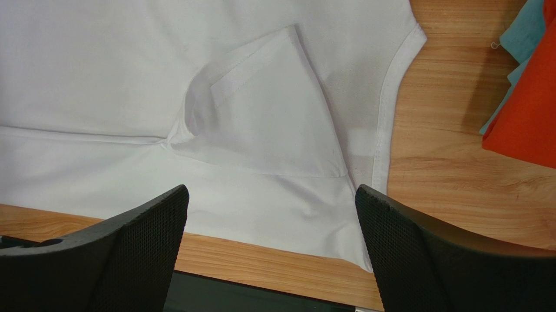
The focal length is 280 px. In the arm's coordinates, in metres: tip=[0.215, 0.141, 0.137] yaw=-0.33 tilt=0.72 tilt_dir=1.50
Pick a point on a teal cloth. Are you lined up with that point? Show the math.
Teal cloth: pixel (522, 39)
Where the gripper would land if lowered vertically: (304, 147)
Offset right in the picture ≈ 0.161 m
Offset up in the picture ≈ 0.088 m
Picture right, in the arm's axes = (cos(yaw), sin(yaw)) = (cos(-0.33), sin(-0.33)) = (0.946, -0.324)
Picture up, in the arm's axes = (-sin(yaw), cos(yaw)) = (0.324, 0.946)
Move = offset right * picture right + offset up * picture up = 0.161 * (0.946, -0.324) + 0.088 * (0.324, 0.946) = (0.181, 0.031) m
Target = tip + move = (0.215, 0.141) + (0.181, 0.031) = (0.396, 0.172) m
Length of the move = sqrt(0.181^2 + 0.031^2) = 0.184 m
Lined up (within 0.02 m)? 0.184 >= 0.02, so no
